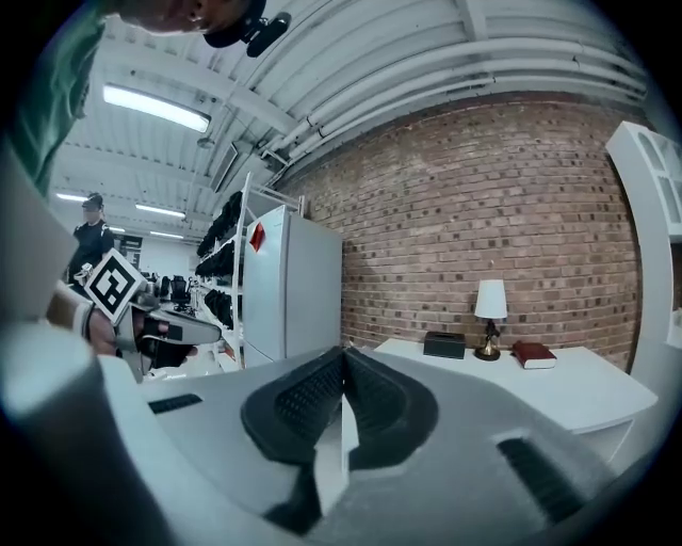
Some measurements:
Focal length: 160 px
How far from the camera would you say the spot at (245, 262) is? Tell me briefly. The range from the camera to the spot at (245, 262) is 102.3 cm.
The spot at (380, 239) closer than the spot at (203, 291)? yes
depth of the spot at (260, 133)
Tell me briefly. The spot at (260, 133) lies at roughly 149.0 cm from the camera.
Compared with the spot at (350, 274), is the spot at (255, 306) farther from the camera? no
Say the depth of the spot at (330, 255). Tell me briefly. The camera sees the spot at (330, 255) at a depth of 110.3 cm.
